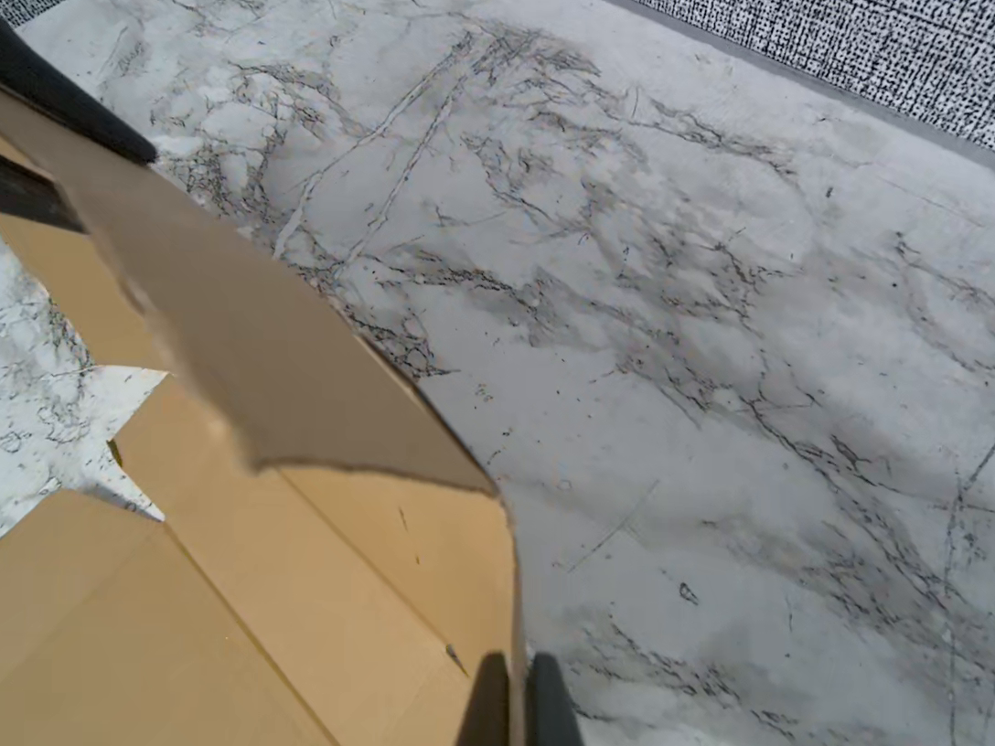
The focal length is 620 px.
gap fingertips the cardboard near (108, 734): 9.1in
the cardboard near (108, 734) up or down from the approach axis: down
